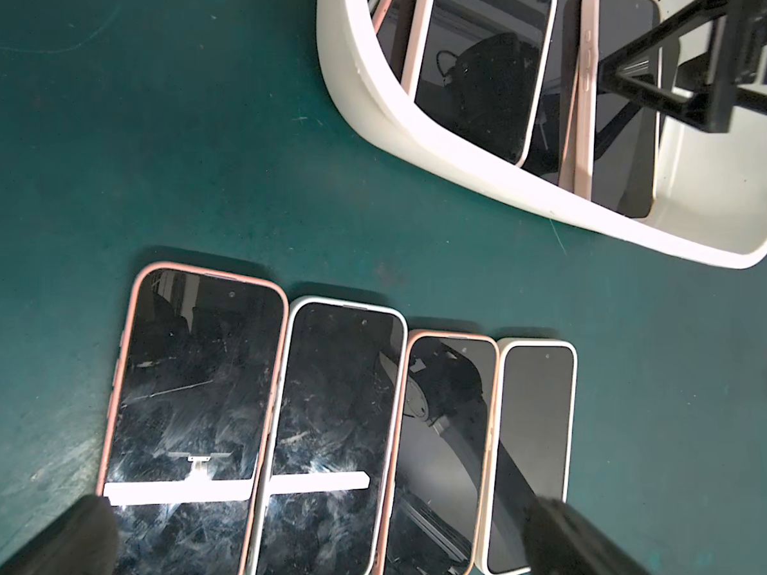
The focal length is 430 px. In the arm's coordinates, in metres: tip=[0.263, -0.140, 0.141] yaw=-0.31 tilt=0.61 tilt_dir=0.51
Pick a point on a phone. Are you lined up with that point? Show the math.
Phone: pixel (193, 397)
Going straight down, the gripper lands at: (211, 383)
Offset right in the picture ≈ -0.008 m
Offset up in the picture ≈ -0.006 m
Picture right, in the arm's axes = (cos(yaw), sin(yaw)) = (cos(-0.31), sin(-0.31)) = (0.952, -0.305)
Picture up, in the arm's axes = (-sin(yaw), cos(yaw)) = (0.305, 0.952)
Move = offset right · picture right + offset up · picture up = -0.008 · (0.952, -0.305) + (-0.006) · (0.305, 0.952) = (-0.009, -0.003) m
Goal = tip + move = (0.263, -0.140) + (-0.009, -0.003) = (0.254, -0.143) m
Distance to move = √((-0.009)² + (-0.003)²) = 0.009 m
Lined up (within 0.02 m)? 0.009 < 0.02, so yes
